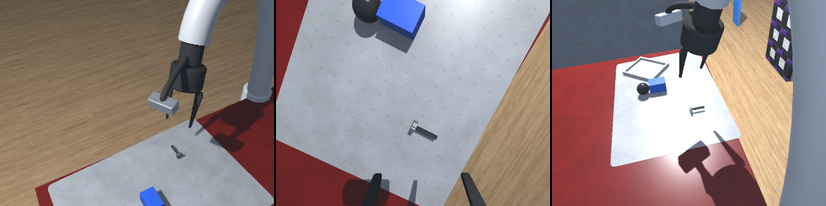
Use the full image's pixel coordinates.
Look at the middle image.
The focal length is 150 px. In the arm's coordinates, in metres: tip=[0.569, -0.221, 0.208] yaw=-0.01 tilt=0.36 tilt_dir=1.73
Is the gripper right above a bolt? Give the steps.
Bolt: pixel (421, 130)
Where the gripper would land: (421, 125)
Gap right in the image ≈ 0.000 m
Gap up in the image ≈ -0.004 m
Image right, in the arm's axes = (cos(yaw), sin(yaw)) = (cos(-0.01), sin(-0.01)) = (1.000, -0.010)
Image up, in the arm's axes = (-sin(yaw), cos(yaw)) = (0.010, 1.000)
Move = gap right × image right + gap up × image up = 0.000 × (1.000, -0.010) + (-0.004) × (0.010, 1.000) = (0.000, -0.004) m
Target = tip + move = (0.569, -0.221) + (0.000, -0.004) = (0.569, -0.225) m
Length of the move = √(0.000² + (-0.004)²) = 0.004 m
Lined up (within 0.02 m)? 0.004 < 0.02, so yes
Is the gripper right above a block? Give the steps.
Block: pixel (402, 15)
Where the gripper would land: (421, 125)
Gap right in the image ≈ -0.026 m
Gap up in the image ≈ 0.153 m
Image right, in the arm's axes = (cos(yaw), sin(yaw)) = (cos(-0.01), sin(-0.01)) = (1.000, -0.010)
Image up, in the arm's axes = (-sin(yaw), cos(yaw)) = (0.010, 1.000)
Move = gap right × image right + gap up × image up = -0.026 × (1.000, -0.010) + 0.153 × (0.010, 1.000) = (-0.024, 0.153) m
Target = tip + move = (0.569, -0.221) + (-0.024, 0.153) = (0.545, -0.068) m
Length of the move = √((-0.024)² + 0.153²) = 0.155 m
Lined up (within 0.02 m)? 0.155 ≥ 0.02, so no
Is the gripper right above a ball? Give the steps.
Ball: pixel (366, 10)
Where the gripper would land: (421, 125)
Gap right in the image ≈ -0.070 m
Gap up in the image ≈ 0.160 m
Image right, in the arm's axes = (cos(yaw), sin(yaw)) = (cos(-0.01), sin(-0.01)) = (1.000, -0.010)
Image up, in the arm's axes = (-sin(yaw), cos(yaw)) = (0.010, 1.000)
Move = gap right × image right + gap up × image up = -0.070 × (1.000, -0.010) + 0.160 × (0.010, 1.000) = (-0.068, 0.161) m
Target = tip + move = (0.569, -0.221) + (-0.068, 0.161) = (0.501, -0.060) m
Length of the move = √((-0.068)² + 0.161²) = 0.175 m
Lined up (within 0.02 m)? 0.175 ≥ 0.02, so no
